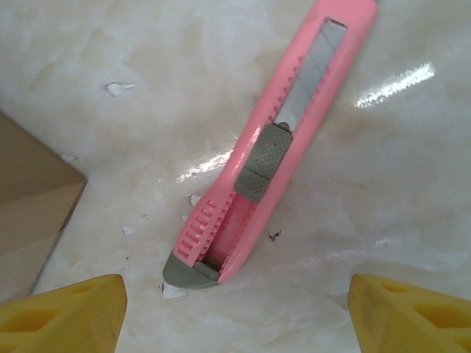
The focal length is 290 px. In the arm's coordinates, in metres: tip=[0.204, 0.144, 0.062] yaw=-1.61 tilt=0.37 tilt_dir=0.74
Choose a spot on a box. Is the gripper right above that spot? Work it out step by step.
Box: at (41, 189)
Spot straight below the gripper: (262, 236)
Gap right in the image ≈ -0.104 m
Gap up in the image ≈ 0.022 m
Image right, in the arm's axes = (cos(yaw), sin(yaw)) = (cos(-1.61), sin(-1.61)) = (-0.039, -0.999)
Image up, in the arm's axes = (-sin(yaw), cos(yaw)) = (0.999, -0.039)
Move = gap right × image right + gap up × image up = -0.104 × (-0.039, -0.999) + 0.022 × (0.999, -0.039) = (0.026, 0.103) m
New position = tip + move = (0.204, 0.144) + (0.026, 0.103) = (0.230, 0.247) m
Length of the move = √(0.026² + 0.103²) = 0.106 m
Lined up (within 0.02 m)? 0.106 ≥ 0.02, so no
